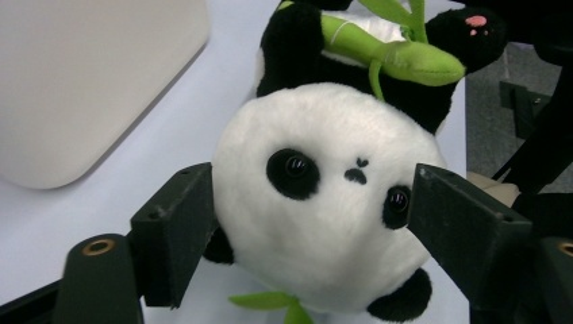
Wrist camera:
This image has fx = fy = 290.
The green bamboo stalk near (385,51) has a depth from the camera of 0.15m.
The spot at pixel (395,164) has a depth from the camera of 0.13m.
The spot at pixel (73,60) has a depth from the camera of 0.19m.
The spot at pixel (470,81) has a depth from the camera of 1.32m.
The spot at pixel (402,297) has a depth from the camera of 0.14m.
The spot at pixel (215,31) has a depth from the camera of 0.36m.
